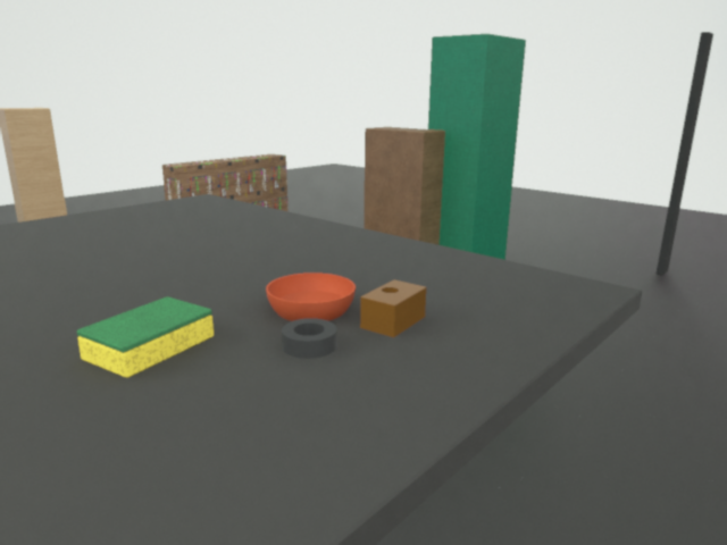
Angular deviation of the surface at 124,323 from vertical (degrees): 90
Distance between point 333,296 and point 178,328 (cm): 20.5
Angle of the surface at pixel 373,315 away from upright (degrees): 0
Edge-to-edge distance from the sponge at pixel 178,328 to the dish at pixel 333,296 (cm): 7.3
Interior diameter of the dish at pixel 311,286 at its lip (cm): 10.1
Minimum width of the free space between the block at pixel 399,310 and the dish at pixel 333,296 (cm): 2.7
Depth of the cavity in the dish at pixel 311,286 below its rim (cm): 2.1
